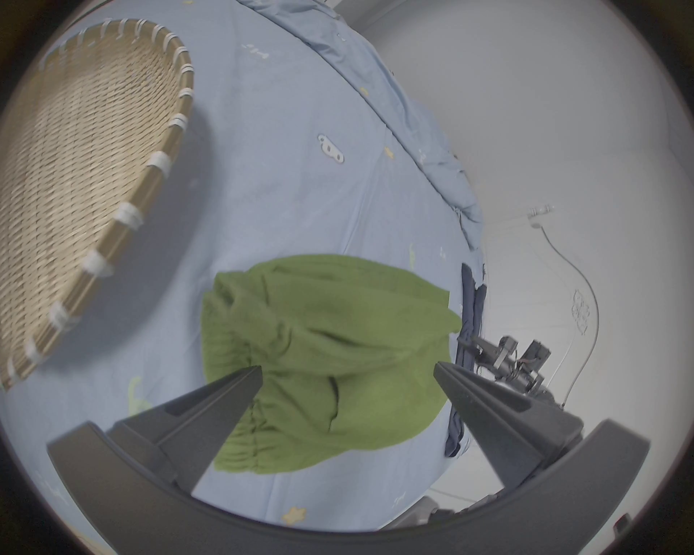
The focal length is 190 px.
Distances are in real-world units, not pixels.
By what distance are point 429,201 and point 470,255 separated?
20.11 inches

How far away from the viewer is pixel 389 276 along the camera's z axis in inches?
11.21

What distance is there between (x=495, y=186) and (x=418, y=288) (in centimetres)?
162.5

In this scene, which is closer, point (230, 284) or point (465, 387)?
point (465, 387)

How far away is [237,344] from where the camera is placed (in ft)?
0.375

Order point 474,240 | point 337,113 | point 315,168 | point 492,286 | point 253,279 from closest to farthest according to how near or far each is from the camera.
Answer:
point 253,279 → point 315,168 → point 337,113 → point 474,240 → point 492,286

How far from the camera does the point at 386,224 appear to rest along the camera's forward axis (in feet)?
1.010

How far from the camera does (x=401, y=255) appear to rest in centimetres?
32.7

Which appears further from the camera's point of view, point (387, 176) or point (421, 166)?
point (421, 166)

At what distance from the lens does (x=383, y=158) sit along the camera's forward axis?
0.341 meters

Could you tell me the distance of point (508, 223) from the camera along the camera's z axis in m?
1.010

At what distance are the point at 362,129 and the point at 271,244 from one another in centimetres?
31.2

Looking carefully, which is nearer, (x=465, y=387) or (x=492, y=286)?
(x=465, y=387)

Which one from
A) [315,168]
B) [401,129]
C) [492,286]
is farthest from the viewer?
[492,286]

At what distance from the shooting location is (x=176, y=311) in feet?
0.347

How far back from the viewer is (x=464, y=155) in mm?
1197

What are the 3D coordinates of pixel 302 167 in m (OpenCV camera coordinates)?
(-0.053, -0.132, 0.201)

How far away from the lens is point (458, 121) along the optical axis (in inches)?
38.74

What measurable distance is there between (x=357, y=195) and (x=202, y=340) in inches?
10.14

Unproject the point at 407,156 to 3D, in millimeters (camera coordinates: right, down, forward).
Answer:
(167, -334, 446)

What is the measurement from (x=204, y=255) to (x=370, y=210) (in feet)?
0.763

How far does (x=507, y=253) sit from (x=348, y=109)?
122.3 centimetres

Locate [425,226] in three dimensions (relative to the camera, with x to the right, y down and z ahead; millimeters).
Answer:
(198, -128, 437)
